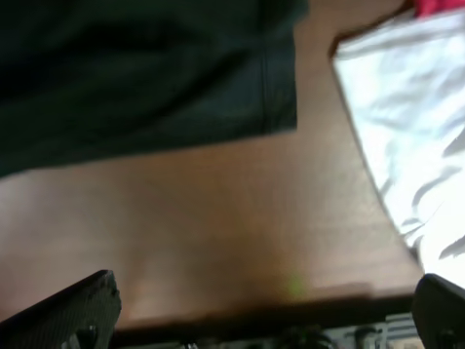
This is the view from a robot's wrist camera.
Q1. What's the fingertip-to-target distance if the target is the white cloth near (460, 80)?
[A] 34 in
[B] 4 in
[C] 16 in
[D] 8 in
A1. D

